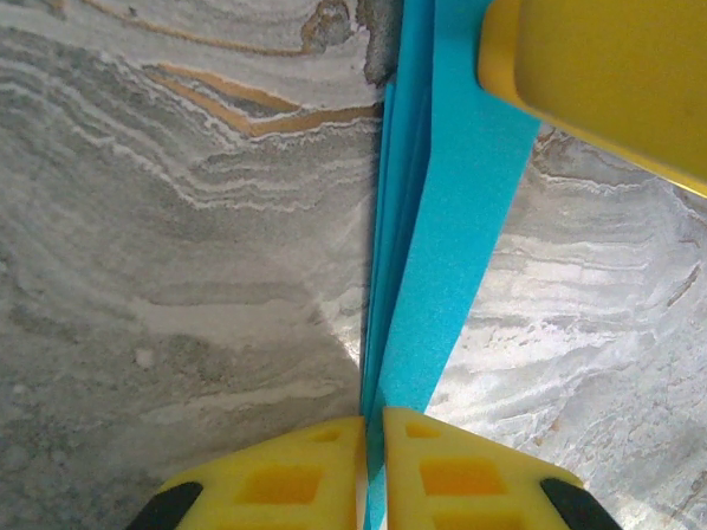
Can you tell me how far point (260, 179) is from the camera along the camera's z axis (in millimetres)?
71

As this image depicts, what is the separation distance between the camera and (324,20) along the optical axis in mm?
71

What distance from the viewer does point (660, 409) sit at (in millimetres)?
174

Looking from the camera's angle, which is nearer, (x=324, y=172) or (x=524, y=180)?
(x=324, y=172)

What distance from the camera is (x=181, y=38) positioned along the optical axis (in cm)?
6.1

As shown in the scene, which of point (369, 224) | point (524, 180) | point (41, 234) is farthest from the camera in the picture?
point (524, 180)

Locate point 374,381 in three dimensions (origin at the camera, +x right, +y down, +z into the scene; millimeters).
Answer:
(4, 23, 90)

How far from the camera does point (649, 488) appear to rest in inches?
7.27

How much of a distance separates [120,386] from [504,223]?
0.08 meters

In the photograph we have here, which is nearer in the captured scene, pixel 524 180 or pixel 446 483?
pixel 446 483

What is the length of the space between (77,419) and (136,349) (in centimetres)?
1.2

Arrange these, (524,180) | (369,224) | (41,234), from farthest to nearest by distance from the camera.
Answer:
(524,180), (369,224), (41,234)

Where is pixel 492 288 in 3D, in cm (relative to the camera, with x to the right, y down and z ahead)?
(3.2, 0.5, 10.6)

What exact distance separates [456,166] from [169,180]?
0.05 meters

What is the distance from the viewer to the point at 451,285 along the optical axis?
93mm

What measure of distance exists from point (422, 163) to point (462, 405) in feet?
0.19

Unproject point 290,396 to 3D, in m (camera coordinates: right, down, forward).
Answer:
(-0.011, 0.023, 0.082)

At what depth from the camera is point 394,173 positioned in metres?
0.08

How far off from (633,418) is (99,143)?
181 mm

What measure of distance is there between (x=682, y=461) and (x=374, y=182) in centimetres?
20.9

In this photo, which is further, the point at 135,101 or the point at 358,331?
the point at 358,331

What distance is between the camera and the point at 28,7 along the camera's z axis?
5.2cm

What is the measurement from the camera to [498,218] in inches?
3.75
